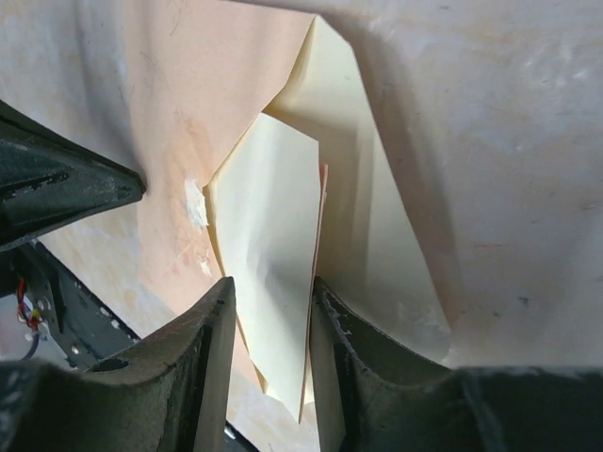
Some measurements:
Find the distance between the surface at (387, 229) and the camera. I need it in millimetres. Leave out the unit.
126
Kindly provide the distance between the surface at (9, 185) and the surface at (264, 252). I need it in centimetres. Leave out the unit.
12.9
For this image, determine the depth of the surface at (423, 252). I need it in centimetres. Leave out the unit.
12.2
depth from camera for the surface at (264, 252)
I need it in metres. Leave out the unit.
0.155
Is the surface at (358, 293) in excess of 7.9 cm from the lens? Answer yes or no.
yes
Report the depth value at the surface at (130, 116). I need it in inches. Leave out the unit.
8.0
